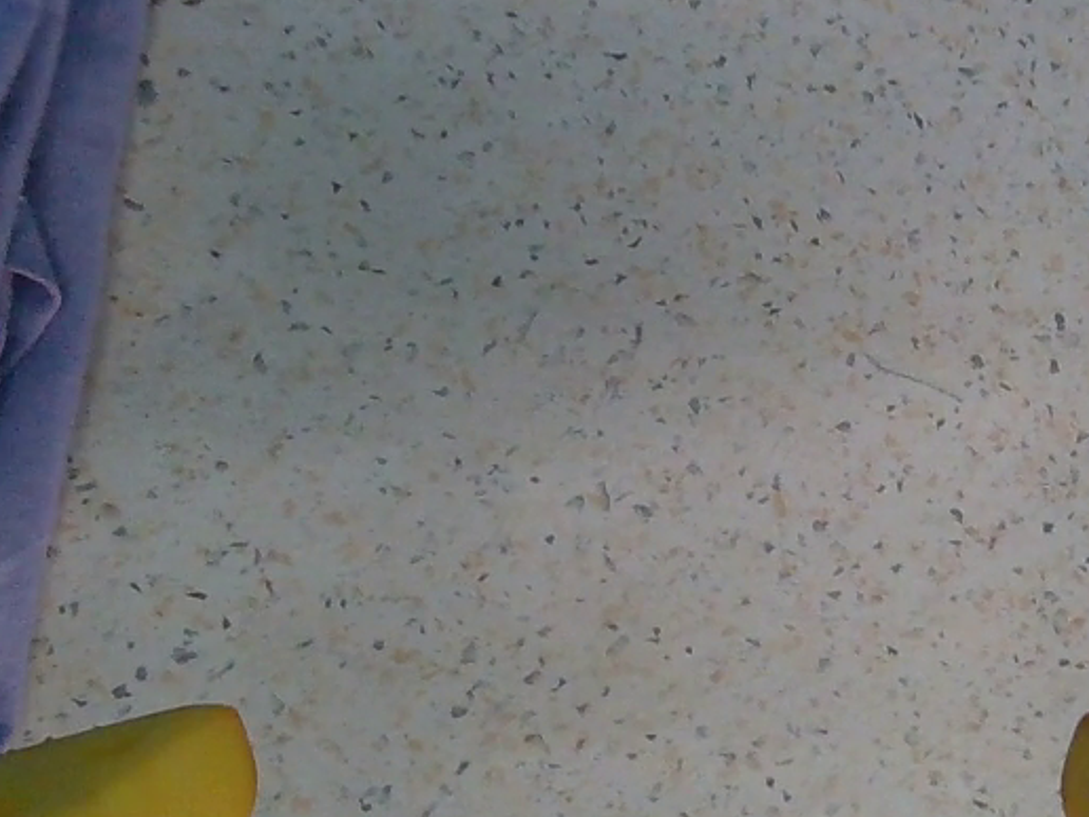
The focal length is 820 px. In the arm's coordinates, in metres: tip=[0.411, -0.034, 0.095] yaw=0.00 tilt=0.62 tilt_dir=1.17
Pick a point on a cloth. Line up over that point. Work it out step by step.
Cloth: pixel (55, 13)
Going straight down, the gripper lands at: (553, 653)
Gap right in the image ≈ -0.090 m
Gap up in the image ≈ 0.113 m
Image right, in the arm's axes = (cos(yaw), sin(yaw)) = (cos(0.00), sin(0.00)) = (1.000, 0.000)
Image up, in the arm's axes = (-sin(yaw), cos(yaw)) = (0.000, 1.000)
Move = gap right × image right + gap up × image up = -0.090 × (1.000, 0.000) + 0.113 × (0.000, 1.000) = (-0.090, 0.113) m
Target = tip + move = (0.411, -0.034) + (-0.090, 0.113) = (0.321, 0.079) m
Length of the move = √((-0.090)² + 0.113²) = 0.144 m
Lined up already (within 0.02 m)? 0.144 ≥ 0.02, so no
